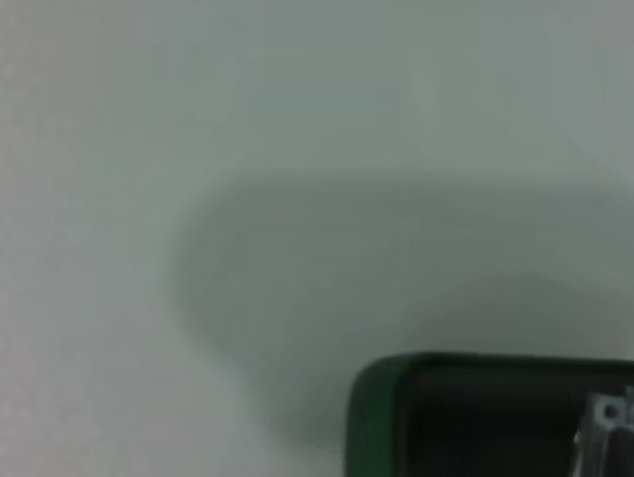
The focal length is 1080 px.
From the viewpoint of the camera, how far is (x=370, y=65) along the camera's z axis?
207 mm

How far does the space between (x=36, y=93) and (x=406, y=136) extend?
2.70 inches

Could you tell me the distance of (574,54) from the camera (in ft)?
0.742

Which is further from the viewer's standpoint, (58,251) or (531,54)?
(531,54)

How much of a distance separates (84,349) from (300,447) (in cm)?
4.2

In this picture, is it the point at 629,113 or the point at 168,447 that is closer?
the point at 168,447

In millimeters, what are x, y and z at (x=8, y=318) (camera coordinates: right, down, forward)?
(-49, 13, 176)

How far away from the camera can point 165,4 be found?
19.3cm

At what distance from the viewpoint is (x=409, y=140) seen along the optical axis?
8.20 inches

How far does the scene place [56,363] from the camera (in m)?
0.178

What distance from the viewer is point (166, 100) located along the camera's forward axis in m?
0.190

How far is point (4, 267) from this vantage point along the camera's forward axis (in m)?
0.177

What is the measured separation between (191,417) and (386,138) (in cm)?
6.4

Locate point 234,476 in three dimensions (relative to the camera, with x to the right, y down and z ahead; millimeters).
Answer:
(-14, 41, 187)

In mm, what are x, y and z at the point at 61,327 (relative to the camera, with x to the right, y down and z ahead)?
(-41, 15, 179)

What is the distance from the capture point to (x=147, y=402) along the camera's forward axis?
182 millimetres

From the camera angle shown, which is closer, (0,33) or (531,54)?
(0,33)

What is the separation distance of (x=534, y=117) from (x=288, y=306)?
67 millimetres

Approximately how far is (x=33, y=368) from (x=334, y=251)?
57 millimetres

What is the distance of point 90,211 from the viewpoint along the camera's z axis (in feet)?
0.600

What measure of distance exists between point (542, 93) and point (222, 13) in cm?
6.9
